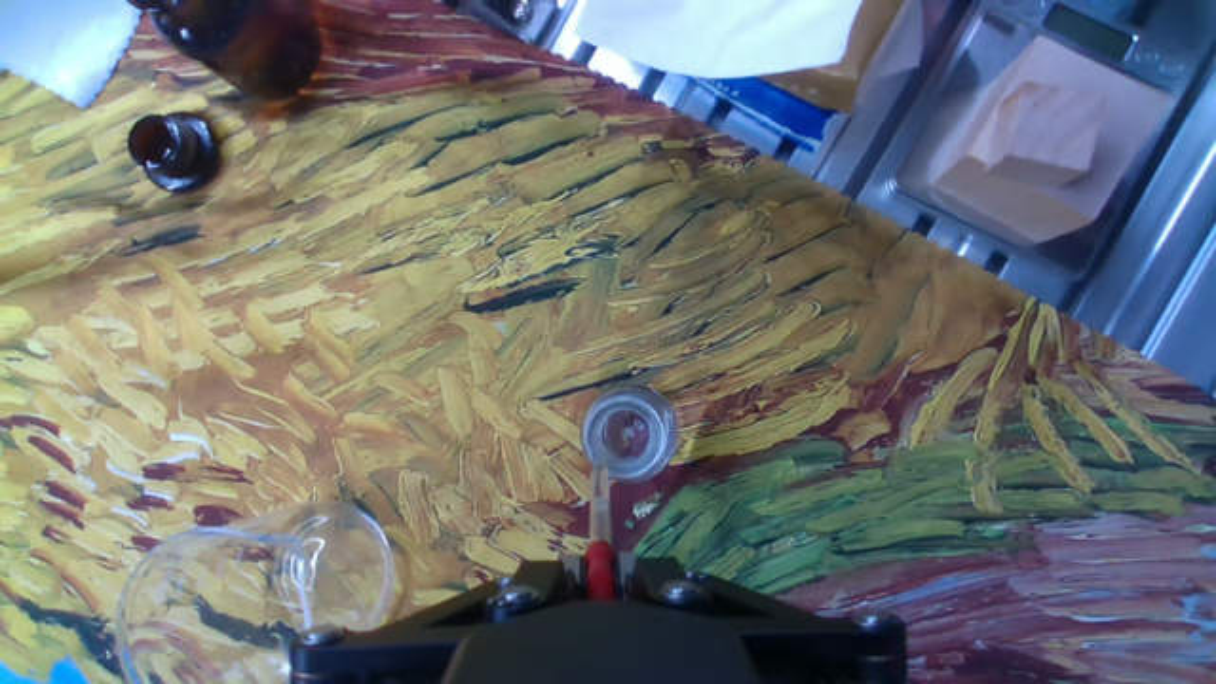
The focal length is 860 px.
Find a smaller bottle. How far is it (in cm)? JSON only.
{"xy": [171, 141], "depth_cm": 46.2}
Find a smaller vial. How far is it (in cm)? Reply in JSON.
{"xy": [631, 428], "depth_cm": 37.8}
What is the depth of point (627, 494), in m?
0.446
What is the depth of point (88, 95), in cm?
48.7
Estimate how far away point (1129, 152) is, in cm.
35.2
